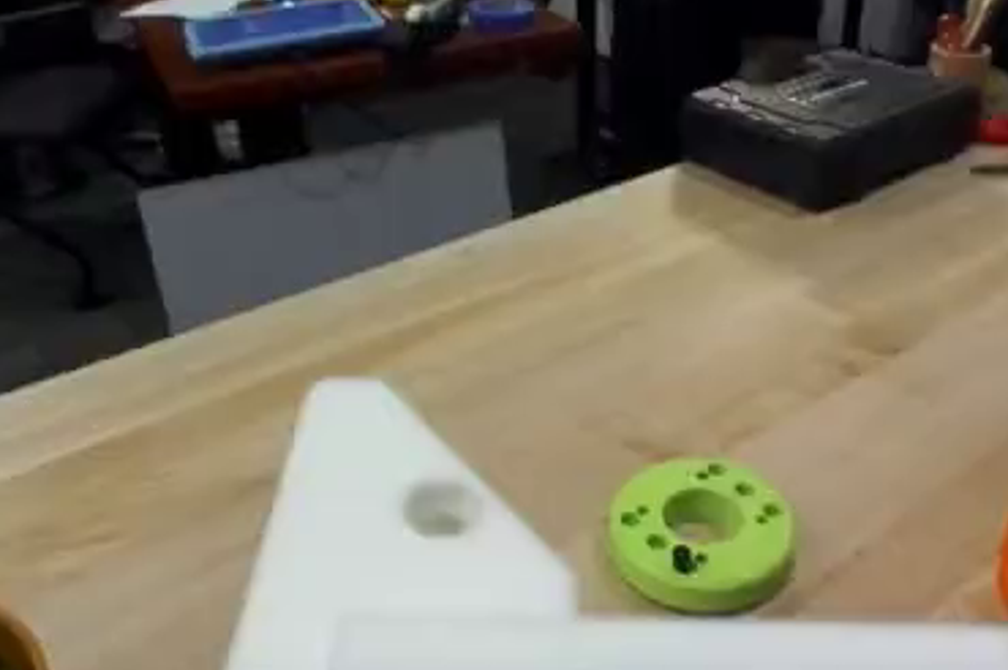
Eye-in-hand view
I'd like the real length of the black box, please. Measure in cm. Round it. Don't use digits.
twenty-six centimetres
